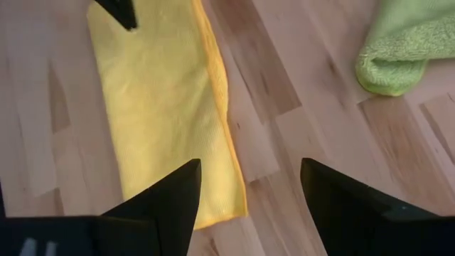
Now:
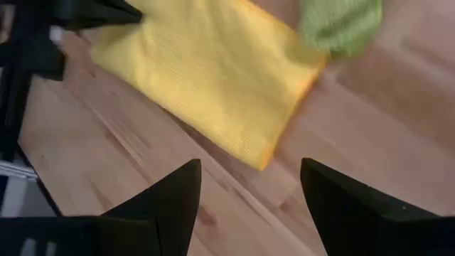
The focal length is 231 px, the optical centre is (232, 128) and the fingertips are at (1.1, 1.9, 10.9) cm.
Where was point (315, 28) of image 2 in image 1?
[379, 51]
